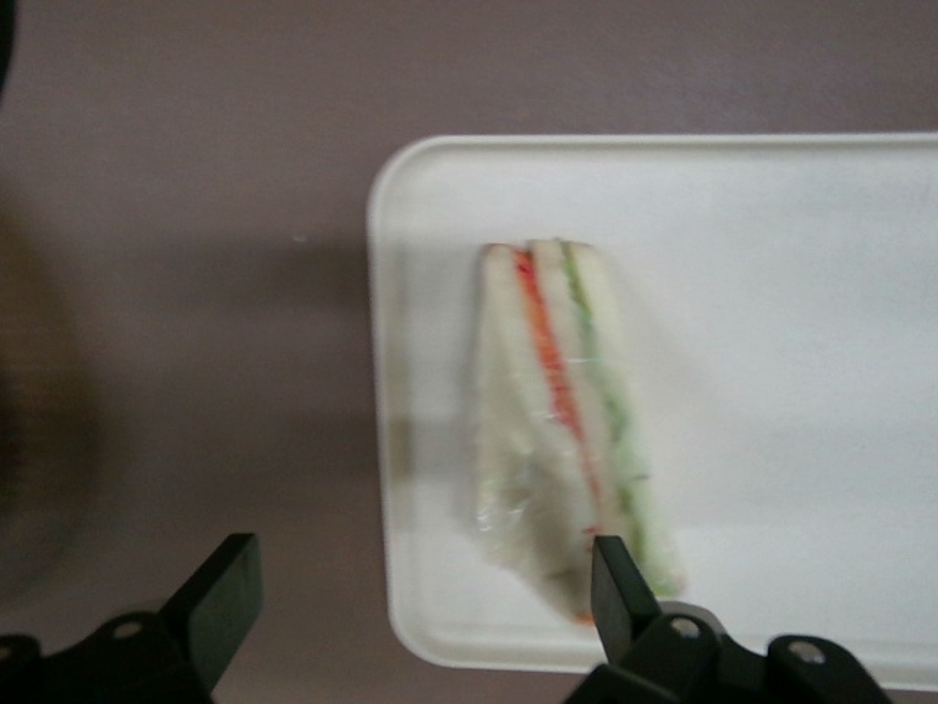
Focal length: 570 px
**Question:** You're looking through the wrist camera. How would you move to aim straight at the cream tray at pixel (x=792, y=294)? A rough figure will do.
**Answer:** 15cm right; 7cm up.

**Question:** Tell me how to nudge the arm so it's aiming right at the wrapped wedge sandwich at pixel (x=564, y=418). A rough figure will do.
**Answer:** 5cm right; 2cm up.

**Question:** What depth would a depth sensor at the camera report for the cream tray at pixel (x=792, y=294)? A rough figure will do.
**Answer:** About 25cm.

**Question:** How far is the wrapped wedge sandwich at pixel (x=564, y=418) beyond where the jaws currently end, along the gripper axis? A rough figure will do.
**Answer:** About 7cm.

